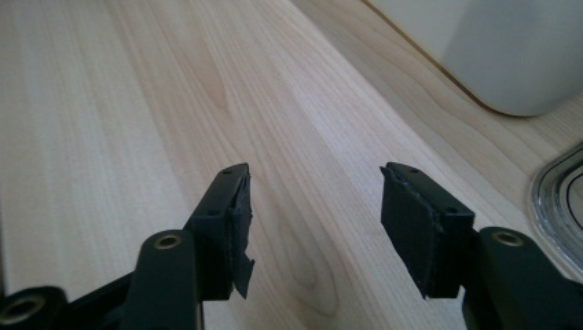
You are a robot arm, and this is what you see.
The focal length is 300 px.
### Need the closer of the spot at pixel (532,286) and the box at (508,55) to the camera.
spot at pixel (532,286)

